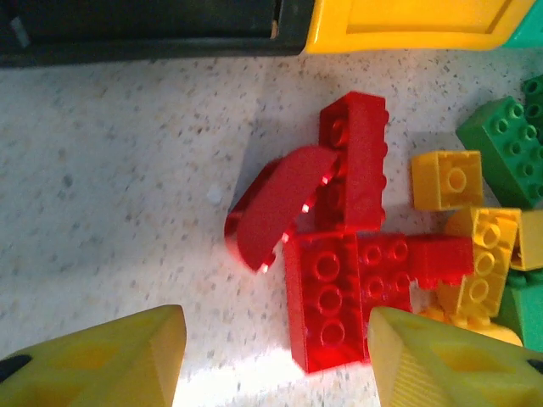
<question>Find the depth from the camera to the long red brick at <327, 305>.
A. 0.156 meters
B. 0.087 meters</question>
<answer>A</answer>
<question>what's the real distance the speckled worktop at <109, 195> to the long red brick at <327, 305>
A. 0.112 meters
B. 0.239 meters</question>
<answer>A</answer>
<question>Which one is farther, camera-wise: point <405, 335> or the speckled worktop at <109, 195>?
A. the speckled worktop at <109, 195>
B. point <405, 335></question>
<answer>A</answer>
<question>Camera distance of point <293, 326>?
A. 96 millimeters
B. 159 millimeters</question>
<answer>B</answer>
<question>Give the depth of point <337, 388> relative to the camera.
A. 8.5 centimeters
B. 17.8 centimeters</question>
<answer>B</answer>
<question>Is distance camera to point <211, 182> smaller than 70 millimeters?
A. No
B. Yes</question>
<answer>A</answer>
